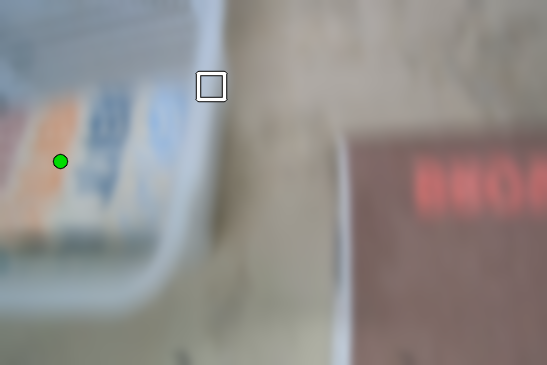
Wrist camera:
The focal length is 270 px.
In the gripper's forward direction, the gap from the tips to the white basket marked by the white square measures 12.2 centimeters.
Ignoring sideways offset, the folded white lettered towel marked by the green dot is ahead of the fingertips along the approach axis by 17.6 centimeters.
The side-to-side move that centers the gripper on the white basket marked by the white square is 5.0 centimeters left.
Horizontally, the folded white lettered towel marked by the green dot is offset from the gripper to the left.
